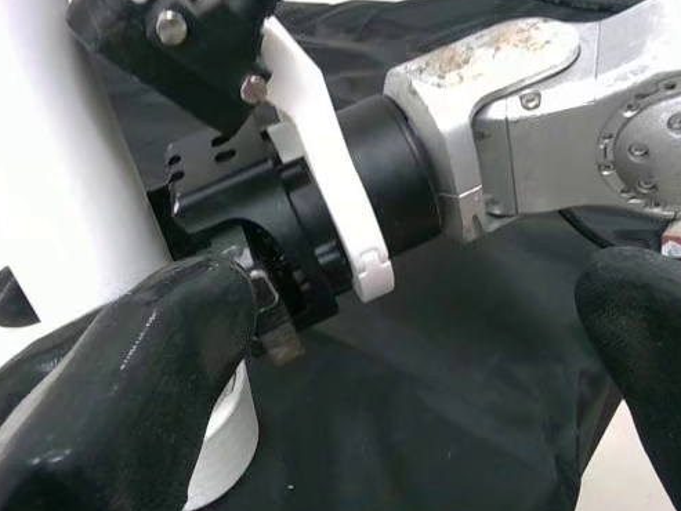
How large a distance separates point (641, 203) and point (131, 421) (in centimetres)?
14.3

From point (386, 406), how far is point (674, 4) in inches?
6.58

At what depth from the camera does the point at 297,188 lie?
137 millimetres

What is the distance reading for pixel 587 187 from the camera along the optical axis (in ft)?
0.50

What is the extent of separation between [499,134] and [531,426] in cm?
12.3

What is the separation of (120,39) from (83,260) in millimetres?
56

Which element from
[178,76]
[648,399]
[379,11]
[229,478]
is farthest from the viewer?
[379,11]

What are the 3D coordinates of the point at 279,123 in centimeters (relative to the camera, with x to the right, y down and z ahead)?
(-1.5, -3.2, 13.9)

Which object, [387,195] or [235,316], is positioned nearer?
[235,316]

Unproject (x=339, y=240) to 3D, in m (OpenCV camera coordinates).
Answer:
(0.000, -0.004, 0.142)

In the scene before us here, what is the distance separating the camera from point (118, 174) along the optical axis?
0.14 metres

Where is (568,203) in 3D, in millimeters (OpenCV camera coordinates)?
(64, -15, 156)

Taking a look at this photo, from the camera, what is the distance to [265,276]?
0.14 metres

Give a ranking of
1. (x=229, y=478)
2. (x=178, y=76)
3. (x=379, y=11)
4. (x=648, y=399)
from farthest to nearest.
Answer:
1. (x=379, y=11)
2. (x=229, y=478)
3. (x=178, y=76)
4. (x=648, y=399)

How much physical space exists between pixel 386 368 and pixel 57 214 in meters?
0.15

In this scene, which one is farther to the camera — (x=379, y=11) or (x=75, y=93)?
(x=379, y=11)

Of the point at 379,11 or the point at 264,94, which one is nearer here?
the point at 264,94

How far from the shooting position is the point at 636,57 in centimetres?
13.6

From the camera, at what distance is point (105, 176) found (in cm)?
13.6

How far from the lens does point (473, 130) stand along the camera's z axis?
14.5 cm

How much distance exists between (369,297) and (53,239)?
7.7 centimetres

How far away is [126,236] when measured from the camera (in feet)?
0.47

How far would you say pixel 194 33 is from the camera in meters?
0.11
